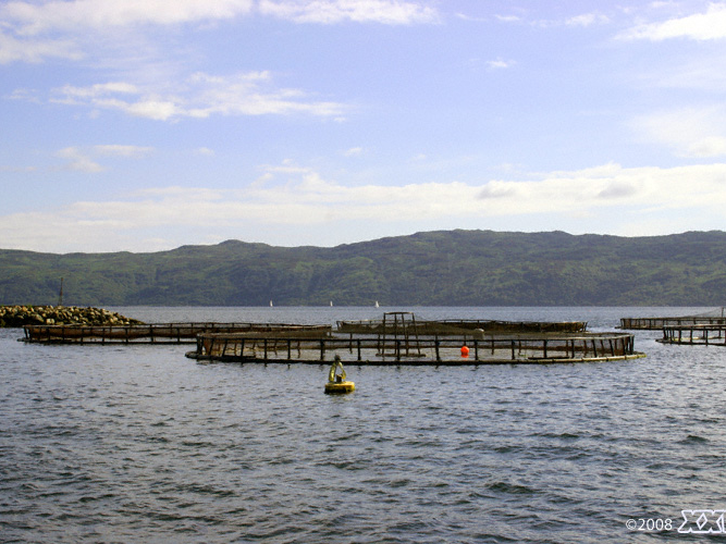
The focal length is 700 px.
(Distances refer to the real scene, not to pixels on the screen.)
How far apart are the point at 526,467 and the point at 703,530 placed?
7.16 m

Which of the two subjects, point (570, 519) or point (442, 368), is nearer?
point (570, 519)

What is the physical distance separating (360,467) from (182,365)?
39794 mm

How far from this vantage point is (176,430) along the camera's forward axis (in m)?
30.6

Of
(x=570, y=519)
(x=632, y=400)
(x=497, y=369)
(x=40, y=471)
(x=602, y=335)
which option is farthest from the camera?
(x=602, y=335)

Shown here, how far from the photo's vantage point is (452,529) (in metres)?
17.8

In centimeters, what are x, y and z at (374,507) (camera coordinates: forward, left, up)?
(1951, -33, -654)

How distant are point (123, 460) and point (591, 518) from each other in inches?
620

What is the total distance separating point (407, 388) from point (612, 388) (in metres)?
13.5

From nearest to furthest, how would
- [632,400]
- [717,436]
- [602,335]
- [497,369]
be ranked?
[717,436]
[632,400]
[497,369]
[602,335]

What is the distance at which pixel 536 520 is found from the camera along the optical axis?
60.7 ft

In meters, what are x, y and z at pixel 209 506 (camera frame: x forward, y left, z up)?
(19.63, 4.27, -6.53)

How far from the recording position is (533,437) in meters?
29.5

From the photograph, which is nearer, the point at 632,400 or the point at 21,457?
the point at 21,457

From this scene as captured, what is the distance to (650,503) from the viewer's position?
1980cm

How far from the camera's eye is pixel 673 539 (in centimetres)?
1712

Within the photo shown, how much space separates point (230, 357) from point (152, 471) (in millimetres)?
35978

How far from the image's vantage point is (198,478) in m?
22.5

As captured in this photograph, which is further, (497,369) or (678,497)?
(497,369)

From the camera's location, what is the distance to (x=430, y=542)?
16.9 metres

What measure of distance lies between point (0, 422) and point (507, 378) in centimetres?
3349

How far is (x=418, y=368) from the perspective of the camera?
58754 mm

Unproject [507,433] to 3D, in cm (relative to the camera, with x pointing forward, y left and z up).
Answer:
(3051, -629, -703)
